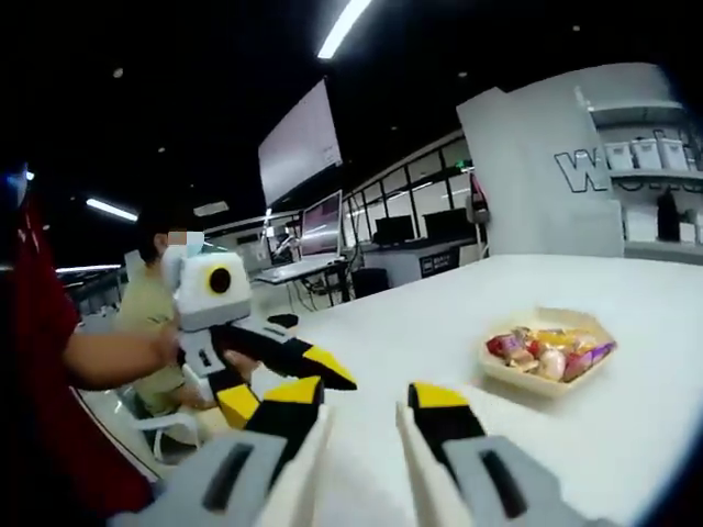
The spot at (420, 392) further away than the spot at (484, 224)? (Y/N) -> N
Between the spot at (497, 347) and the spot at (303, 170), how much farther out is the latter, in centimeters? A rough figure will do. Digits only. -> 51
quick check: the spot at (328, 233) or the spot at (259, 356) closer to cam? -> spot at (259, 356)
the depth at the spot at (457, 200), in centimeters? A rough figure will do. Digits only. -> 342
